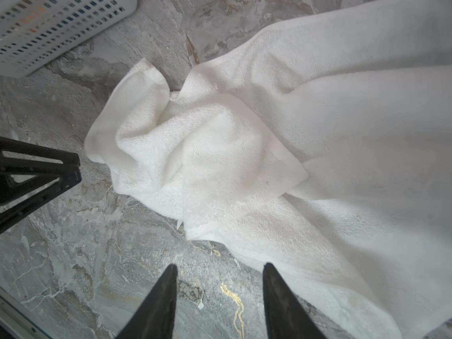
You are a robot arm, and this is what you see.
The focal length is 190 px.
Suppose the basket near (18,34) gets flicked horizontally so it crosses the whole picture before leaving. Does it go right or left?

right

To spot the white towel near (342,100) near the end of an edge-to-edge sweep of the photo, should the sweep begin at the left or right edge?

left

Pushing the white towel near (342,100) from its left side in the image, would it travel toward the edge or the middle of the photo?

the edge

